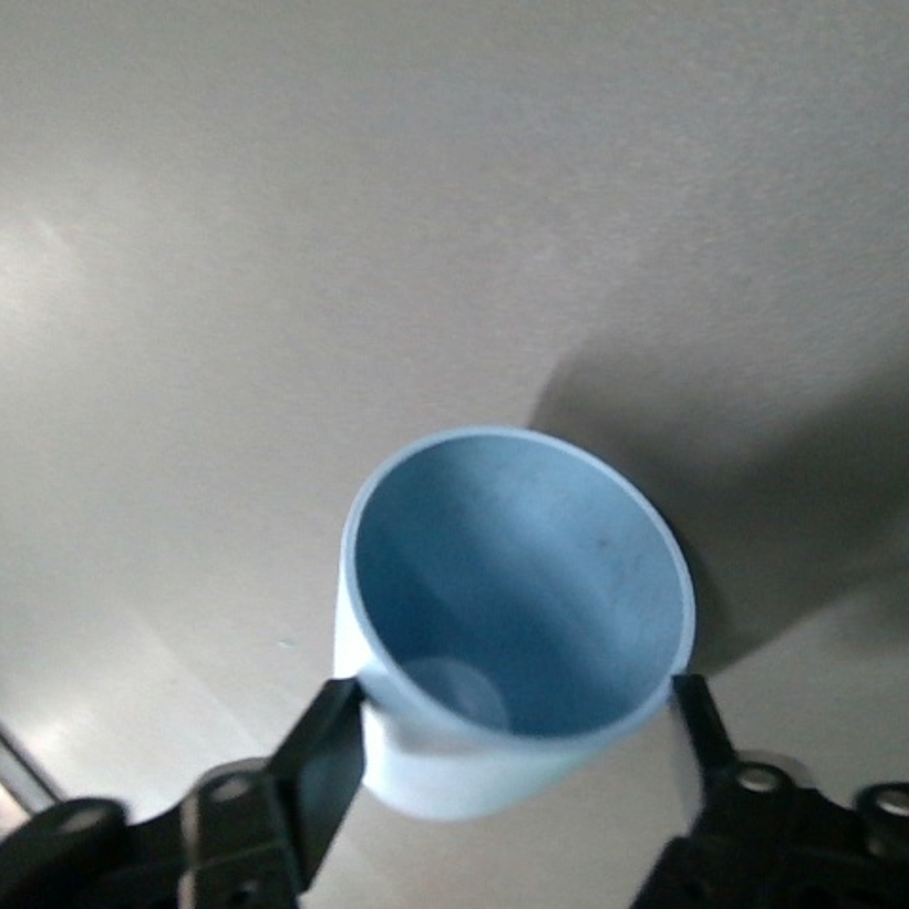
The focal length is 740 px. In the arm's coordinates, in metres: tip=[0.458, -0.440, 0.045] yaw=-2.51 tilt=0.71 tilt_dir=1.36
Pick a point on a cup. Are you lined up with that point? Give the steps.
Cup: pixel (516, 627)
Going straight down, the gripper lands at: (518, 740)
Gap right in the picture ≈ -0.023 m
Gap up in the picture ≈ -0.001 m
Picture right, in the arm's axes = (cos(yaw), sin(yaw)) = (cos(-2.51), sin(-2.51)) = (-0.807, -0.590)
Picture up, in the arm's axes = (-sin(yaw), cos(yaw)) = (0.590, -0.807)
Move = gap right × picture right + gap up × picture up = -0.023 × (-0.807, -0.590) + (-0.001) × (0.590, -0.807) = (0.018, 0.014) m
Goal = tip + move = (0.458, -0.440) + (0.018, 0.014) = (0.476, -0.426) m
Distance to move = √(0.018² + 0.014²) = 0.023 m
Lined up (within 0.02 m)? 0.023 ≥ 0.02, so no
